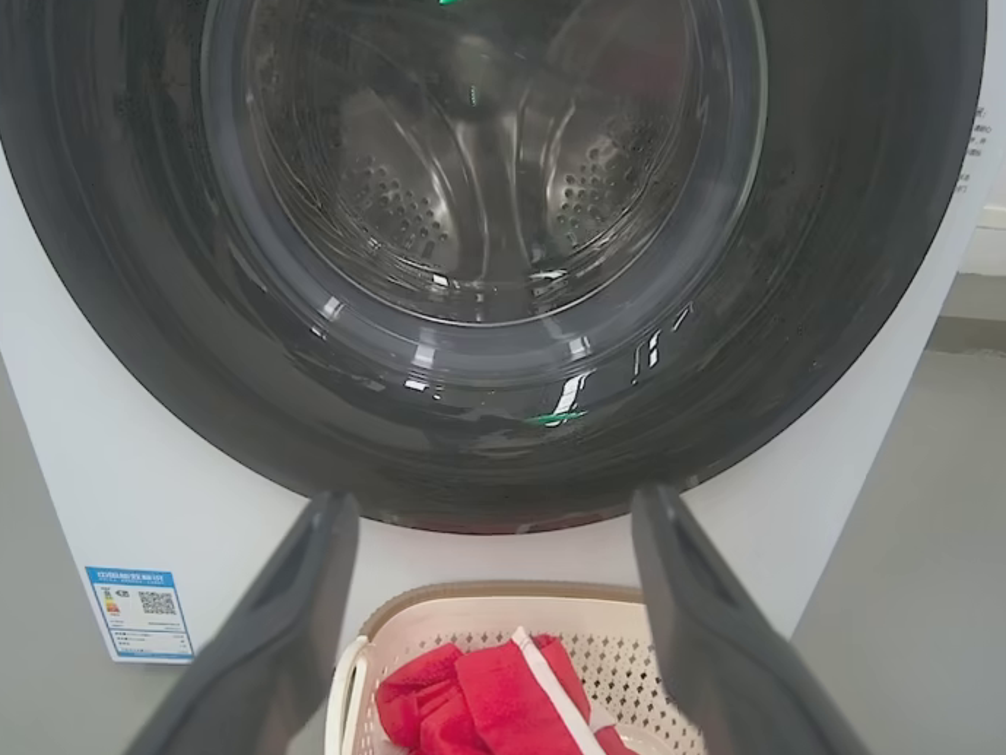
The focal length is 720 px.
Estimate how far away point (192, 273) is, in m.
0.407
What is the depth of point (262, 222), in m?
0.437
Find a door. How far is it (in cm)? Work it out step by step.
Position in the image: (844, 222)
Opposite edges: (27, 209), (945, 209)
Span in the image = 945 - 27 = 918 px
Real span ≈ 49.3 cm
Distance from the camera = focal length * real span / span in the image = 720 * 49.3 / 918 = 38.7 cm
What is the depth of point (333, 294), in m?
0.470
